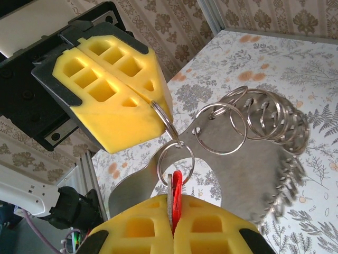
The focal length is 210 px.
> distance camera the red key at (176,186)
8.0 centimetres
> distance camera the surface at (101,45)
11.2 centimetres
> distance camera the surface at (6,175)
40.6 centimetres
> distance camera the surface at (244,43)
66.6 centimetres
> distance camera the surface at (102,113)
8.9 centimetres
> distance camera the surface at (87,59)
10.4 centimetres
